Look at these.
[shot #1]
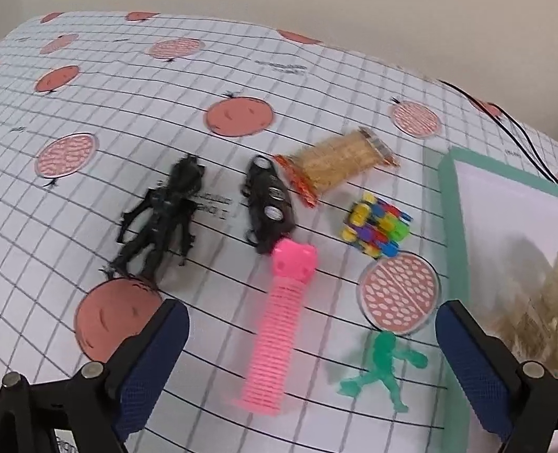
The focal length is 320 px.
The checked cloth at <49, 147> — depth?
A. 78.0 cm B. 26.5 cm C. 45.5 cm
B
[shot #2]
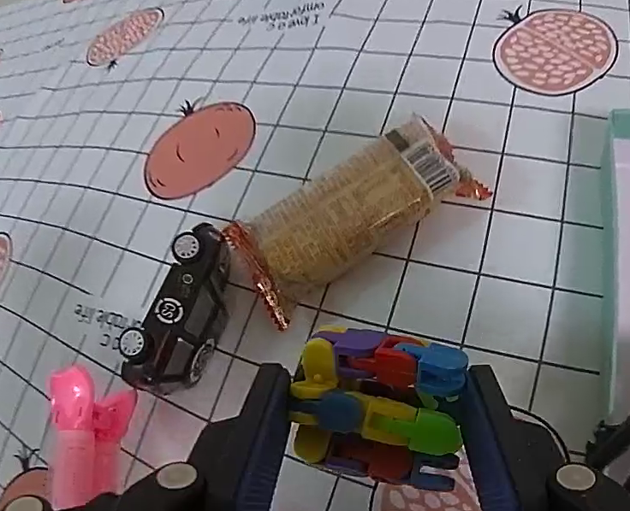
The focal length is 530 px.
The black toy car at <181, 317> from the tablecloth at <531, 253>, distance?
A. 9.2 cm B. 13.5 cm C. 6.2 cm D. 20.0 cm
B
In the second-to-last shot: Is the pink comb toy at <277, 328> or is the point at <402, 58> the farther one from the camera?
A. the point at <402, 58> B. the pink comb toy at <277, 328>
A
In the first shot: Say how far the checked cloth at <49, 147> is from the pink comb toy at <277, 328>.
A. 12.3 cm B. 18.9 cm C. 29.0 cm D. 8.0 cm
C
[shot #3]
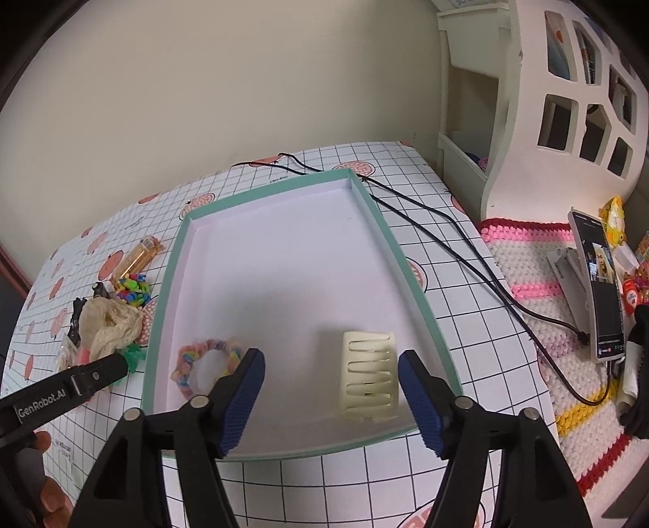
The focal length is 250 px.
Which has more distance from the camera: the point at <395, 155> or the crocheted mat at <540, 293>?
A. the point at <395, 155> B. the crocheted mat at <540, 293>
A
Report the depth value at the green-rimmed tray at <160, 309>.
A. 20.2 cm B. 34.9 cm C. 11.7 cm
A
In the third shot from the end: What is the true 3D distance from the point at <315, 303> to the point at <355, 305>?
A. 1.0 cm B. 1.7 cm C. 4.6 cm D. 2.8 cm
D
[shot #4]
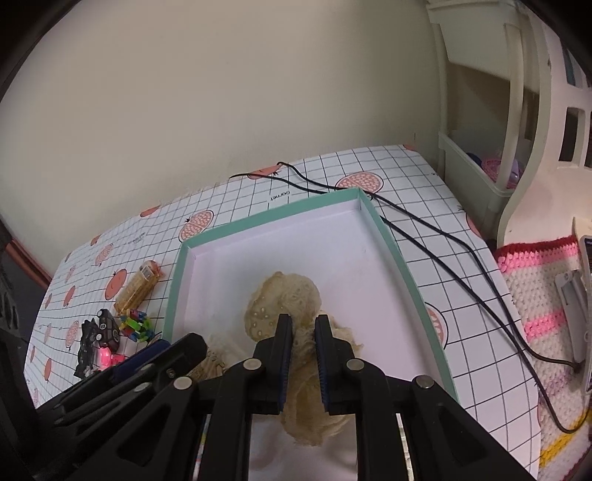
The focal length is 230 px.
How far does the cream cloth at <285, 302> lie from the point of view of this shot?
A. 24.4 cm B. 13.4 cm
B
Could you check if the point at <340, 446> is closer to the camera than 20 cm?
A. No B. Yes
B
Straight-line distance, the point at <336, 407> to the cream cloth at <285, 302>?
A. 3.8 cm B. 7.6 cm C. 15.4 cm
B
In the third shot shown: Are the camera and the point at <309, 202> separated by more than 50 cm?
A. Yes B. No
B
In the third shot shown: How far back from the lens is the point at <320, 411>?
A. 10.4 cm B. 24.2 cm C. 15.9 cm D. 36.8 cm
C
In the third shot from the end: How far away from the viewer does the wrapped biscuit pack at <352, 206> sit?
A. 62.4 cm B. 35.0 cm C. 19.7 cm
C
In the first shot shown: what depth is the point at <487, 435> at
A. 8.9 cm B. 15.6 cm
B
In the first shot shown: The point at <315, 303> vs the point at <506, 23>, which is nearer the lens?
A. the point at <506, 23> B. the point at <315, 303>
B
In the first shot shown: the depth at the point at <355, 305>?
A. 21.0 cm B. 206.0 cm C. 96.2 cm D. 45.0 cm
A
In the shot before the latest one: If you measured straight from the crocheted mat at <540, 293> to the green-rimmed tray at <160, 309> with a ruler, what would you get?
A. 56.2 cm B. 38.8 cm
B
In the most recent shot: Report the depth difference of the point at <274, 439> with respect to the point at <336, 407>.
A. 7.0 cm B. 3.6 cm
A
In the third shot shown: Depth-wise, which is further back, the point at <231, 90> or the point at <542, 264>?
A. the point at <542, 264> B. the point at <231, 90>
B
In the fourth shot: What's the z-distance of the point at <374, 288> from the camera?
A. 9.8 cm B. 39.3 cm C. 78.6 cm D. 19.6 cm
D
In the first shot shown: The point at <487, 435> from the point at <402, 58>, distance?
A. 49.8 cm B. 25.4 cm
A
